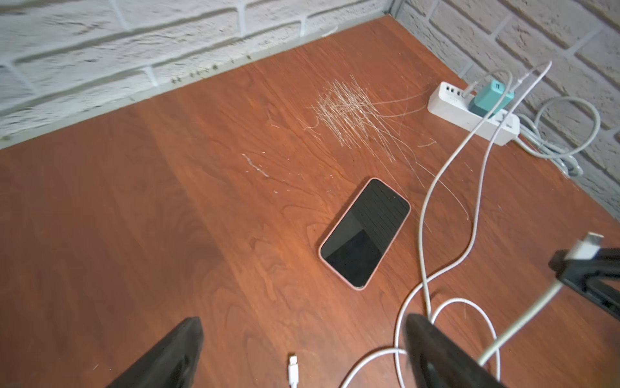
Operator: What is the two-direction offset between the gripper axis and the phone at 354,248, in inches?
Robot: 2.5 in to the right; 3.8 in down
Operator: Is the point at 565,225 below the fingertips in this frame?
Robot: no
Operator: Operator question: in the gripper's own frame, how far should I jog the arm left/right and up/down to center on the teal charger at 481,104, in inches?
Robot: 11.6 in to the right; 2.2 in up
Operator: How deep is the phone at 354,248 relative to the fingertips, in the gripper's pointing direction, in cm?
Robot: 16.7 cm
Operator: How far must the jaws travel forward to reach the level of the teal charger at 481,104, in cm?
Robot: 32.9 cm
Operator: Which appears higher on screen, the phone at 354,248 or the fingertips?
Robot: the phone at 354,248
